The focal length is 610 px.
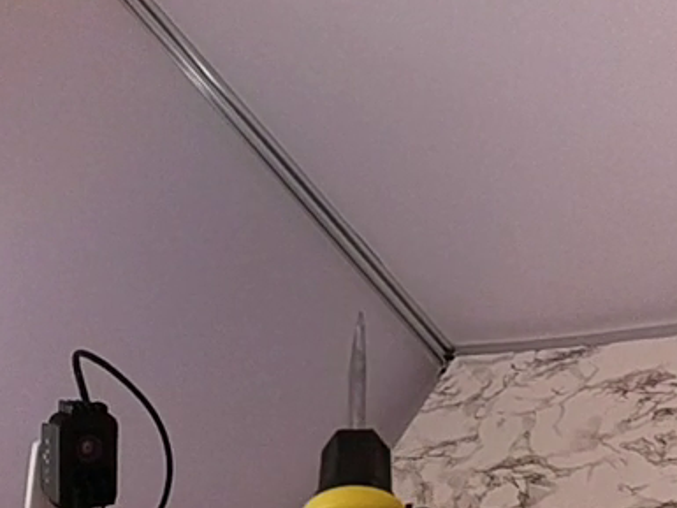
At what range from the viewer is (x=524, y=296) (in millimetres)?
845

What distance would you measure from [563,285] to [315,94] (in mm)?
431

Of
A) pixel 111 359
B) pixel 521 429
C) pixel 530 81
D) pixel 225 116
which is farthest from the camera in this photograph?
pixel 225 116

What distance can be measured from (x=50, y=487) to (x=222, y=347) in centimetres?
62.4

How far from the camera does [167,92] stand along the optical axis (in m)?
0.913

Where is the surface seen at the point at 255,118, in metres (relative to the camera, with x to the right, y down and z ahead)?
(-0.134, -0.218, 0.959)

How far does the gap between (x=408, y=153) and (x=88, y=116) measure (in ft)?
1.552

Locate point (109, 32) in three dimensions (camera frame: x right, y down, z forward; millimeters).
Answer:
(-365, -350, 875)

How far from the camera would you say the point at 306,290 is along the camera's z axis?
97.7 centimetres

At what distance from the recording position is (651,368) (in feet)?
2.114

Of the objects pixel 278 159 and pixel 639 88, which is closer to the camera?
pixel 639 88

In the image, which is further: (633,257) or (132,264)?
(132,264)

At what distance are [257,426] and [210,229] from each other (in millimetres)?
306

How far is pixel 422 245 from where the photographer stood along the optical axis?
914 millimetres

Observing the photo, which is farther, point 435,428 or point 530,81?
point 435,428

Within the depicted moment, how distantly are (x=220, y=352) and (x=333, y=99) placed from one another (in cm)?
40.0

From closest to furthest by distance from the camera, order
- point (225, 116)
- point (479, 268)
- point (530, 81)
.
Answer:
point (530, 81) < point (479, 268) < point (225, 116)

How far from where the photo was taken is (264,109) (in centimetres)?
92.7

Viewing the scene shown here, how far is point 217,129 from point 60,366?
441mm

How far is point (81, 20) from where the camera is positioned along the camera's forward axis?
2.794ft

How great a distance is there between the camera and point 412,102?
72.8 cm

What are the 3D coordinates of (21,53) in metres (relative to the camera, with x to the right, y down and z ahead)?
(-0.476, -0.297, 0.792)

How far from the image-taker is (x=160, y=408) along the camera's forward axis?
2.673 feet
